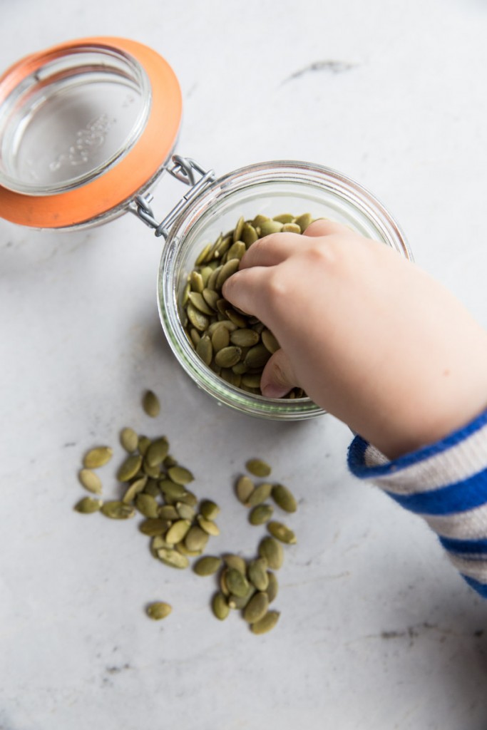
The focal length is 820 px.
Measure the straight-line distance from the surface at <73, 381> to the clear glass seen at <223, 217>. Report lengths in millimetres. 96 millimeters
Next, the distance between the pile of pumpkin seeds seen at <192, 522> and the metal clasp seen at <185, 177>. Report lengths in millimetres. 145 millimeters
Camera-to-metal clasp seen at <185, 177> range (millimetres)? 335 millimeters
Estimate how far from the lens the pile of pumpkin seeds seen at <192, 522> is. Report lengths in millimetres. 350 millimeters
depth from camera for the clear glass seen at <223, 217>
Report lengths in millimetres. 333 millimeters
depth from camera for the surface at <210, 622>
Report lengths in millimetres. 347 millimeters
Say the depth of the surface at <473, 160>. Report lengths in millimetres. 362 millimeters
